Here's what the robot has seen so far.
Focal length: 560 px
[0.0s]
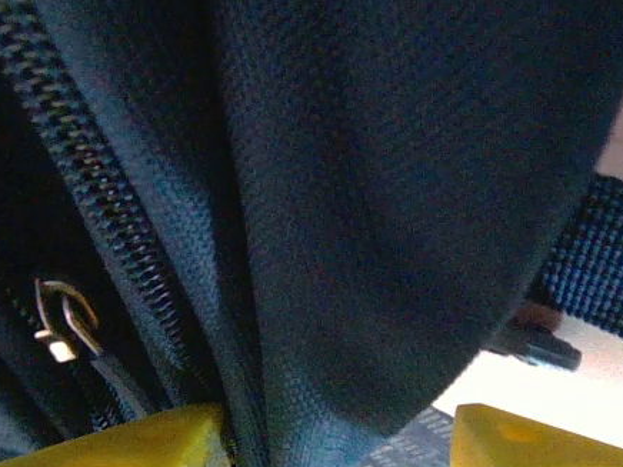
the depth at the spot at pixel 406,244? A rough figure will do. 7 centimeters.
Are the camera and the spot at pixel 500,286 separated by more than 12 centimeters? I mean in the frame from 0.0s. No.
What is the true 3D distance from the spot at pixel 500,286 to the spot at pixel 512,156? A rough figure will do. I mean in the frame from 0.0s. 2 centimeters.
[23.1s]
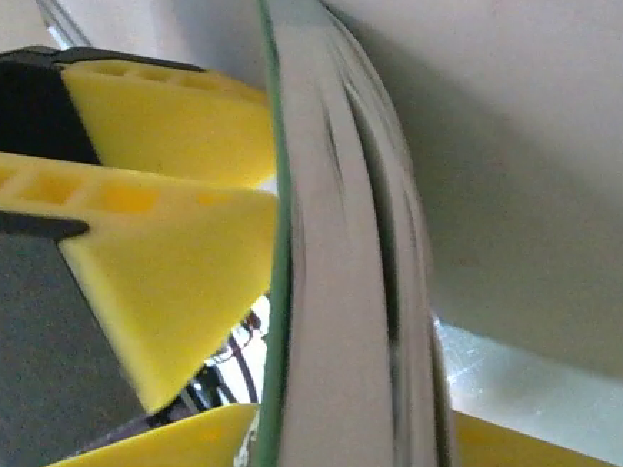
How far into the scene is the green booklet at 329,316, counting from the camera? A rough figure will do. 6 centimeters.
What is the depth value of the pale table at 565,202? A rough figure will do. 8 centimeters.
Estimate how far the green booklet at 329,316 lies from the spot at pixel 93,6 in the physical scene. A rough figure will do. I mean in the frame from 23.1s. 30 centimeters.
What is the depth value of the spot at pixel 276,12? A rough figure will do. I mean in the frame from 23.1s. 11 centimeters.
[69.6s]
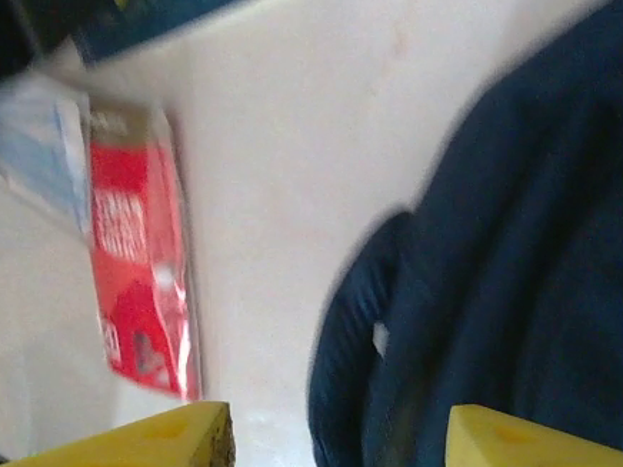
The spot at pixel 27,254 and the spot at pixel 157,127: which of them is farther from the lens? The spot at pixel 27,254.
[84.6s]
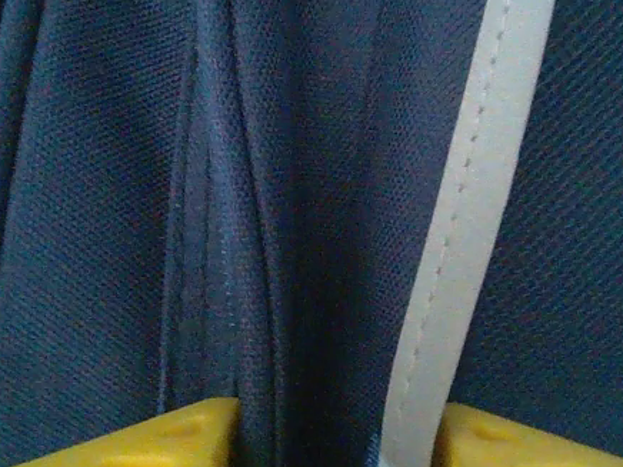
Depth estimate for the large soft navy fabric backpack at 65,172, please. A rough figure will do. 10 centimeters.
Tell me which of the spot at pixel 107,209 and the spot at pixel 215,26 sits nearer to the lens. The spot at pixel 215,26.
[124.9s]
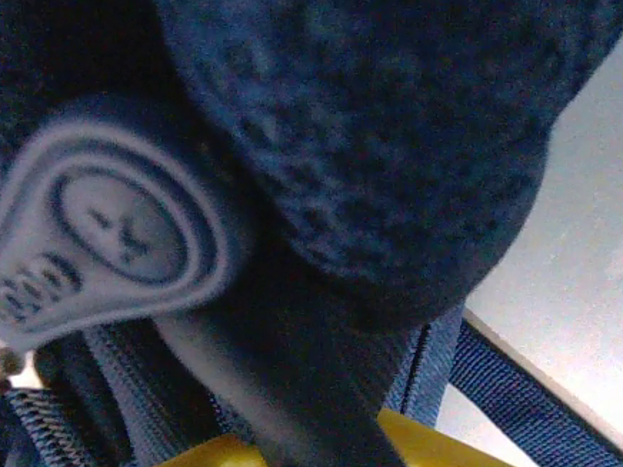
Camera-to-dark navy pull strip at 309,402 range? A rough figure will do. 6 centimeters.
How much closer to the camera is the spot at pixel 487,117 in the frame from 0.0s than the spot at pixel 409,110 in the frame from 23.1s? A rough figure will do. 4 centimeters.
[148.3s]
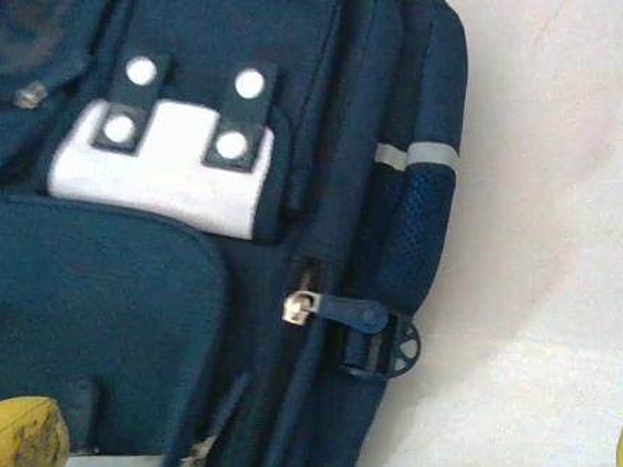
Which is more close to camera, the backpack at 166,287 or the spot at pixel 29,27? The backpack at 166,287.
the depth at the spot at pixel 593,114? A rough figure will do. 32 centimeters.
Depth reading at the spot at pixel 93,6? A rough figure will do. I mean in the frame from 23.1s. 31 centimeters.
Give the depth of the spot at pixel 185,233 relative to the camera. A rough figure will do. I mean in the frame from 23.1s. 9 centimeters.
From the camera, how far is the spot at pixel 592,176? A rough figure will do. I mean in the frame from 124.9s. 9 centimeters.
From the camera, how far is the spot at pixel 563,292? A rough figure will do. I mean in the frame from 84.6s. 10 centimeters.
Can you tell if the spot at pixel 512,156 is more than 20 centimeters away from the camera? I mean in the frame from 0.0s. No.
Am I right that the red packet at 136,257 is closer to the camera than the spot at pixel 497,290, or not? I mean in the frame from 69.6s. No.
